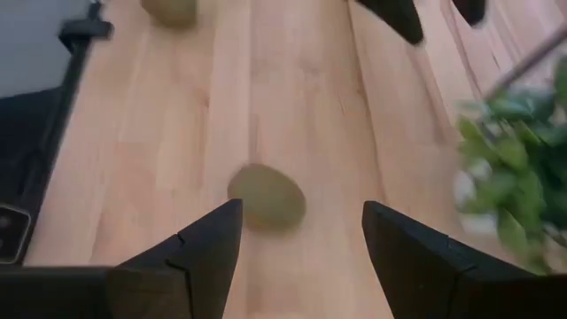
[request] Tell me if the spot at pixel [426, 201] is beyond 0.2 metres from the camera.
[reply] yep
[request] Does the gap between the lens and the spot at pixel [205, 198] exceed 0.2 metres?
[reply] yep
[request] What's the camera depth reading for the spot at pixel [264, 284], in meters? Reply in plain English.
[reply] From the viewpoint of this photo, the spot at pixel [264, 284] is 0.249 metres away.
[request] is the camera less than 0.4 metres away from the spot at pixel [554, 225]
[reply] yep
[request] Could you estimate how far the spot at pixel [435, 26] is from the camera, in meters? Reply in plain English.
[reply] The spot at pixel [435, 26] appears at a camera distance of 0.391 metres.
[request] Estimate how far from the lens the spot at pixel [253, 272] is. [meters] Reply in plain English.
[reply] The distance between the lens and the spot at pixel [253, 272] is 0.253 metres.
